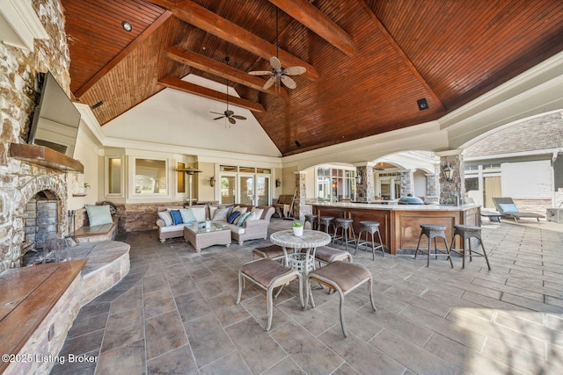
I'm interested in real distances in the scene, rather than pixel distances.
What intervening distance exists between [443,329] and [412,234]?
2796 mm

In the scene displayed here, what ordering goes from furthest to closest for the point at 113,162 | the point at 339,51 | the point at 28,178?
the point at 113,162, the point at 339,51, the point at 28,178

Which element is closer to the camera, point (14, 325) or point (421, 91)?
point (14, 325)

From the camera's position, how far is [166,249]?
195 inches

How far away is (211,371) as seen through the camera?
5.38ft

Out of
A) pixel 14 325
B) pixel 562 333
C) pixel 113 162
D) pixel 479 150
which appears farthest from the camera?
pixel 479 150

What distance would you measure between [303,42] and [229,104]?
12.7 ft

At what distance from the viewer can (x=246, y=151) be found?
32.4ft

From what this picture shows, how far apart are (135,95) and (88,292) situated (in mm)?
5652

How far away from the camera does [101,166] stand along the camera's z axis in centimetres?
720

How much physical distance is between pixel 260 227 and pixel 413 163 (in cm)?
929

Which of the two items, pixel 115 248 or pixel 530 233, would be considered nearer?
pixel 115 248

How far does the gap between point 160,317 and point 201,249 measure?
264 cm

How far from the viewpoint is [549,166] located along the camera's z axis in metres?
8.70

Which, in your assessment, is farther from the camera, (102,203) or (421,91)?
(102,203)

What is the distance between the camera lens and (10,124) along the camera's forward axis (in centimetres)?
215

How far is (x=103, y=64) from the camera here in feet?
12.9

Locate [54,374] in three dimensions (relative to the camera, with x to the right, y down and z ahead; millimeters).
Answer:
(-1778, 1470, 1610)

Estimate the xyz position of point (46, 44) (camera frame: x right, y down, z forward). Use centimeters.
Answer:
(-324, -197, 283)

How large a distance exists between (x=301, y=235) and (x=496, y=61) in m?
4.65

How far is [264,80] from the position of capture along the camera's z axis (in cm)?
657

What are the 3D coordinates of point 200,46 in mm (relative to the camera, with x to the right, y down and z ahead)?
(-2156, -3730, 5438)

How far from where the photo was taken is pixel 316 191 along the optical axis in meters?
11.3
